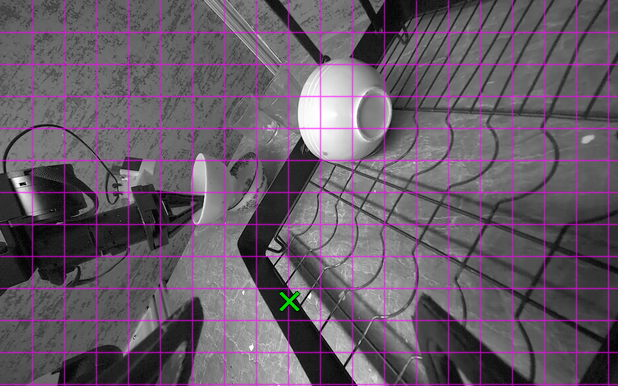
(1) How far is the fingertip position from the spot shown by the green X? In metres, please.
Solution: About 0.170m straight-line.
